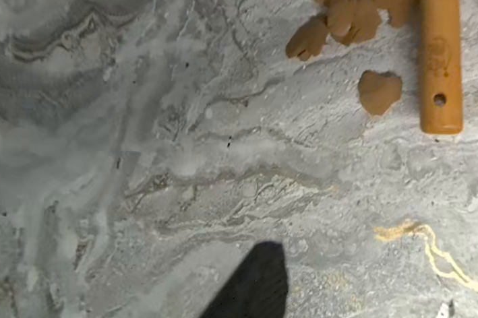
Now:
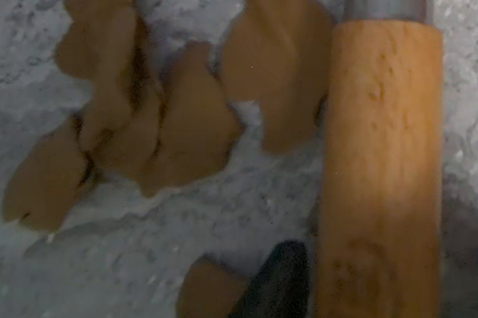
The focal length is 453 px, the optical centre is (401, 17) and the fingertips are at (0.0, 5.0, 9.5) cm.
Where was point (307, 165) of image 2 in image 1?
[406, 34]
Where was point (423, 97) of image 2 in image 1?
out of view
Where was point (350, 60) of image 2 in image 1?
out of view
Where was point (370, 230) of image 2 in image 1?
[440, 34]
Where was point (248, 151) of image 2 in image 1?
[383, 30]
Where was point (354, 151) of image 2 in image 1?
[433, 12]
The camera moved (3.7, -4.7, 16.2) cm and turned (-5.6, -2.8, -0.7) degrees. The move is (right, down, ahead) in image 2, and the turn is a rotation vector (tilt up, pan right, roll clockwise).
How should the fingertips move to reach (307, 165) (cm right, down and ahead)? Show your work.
Match in image 1: (406, 34)
Lens distortion: small
Corrected for the turn = (406, 34) rotated by (5.6, 2.8, 0.7) degrees = (428, -10)
Parallax in y = -10 - 165 = -175 px
Pixels from centre = -10 - 17 = -27 px
Depth = (focal length * move down - pixels from centre * move ahead) / parallax = (453 * (-4.7) - (-27) * 16.2) / (-175) = (-2129.1 - (-437.4)) / (-175) = -1691.7 / (-175) = 9.7 cm
Right of the camera ~ -2.0 cm
Down from the camera ~ 3.0 cm
Offset = (right, down, depth) - fingertips = (-2.0, 3.0, 9.7) - (0.0, 5.0, 9.5) = (-2.0, -2.0, 0.2) cm
If I closed now, would that point be between the fingertips? no
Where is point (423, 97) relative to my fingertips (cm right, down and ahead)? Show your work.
Match in image 1: out of view, so can't triangulate
Depth by eye ~ 8.1 cm
Right of the camera = (x - centre x) * depth / focal length = (423 - 401) * 8.1 / 453 = 0.4 cm
Down from the camera = (y - centre y) * depth / focal length = (97 - 17) * 8.1 / 453 = 1.4 cm
Offset = (right, down, depth) - fingertips = (0.4, 1.4, 8.1) - (0.0, 5.0, 9.5) = (0.4, -3.6, -1.4) cm
If I closed now, would that point be between the fingertips? no
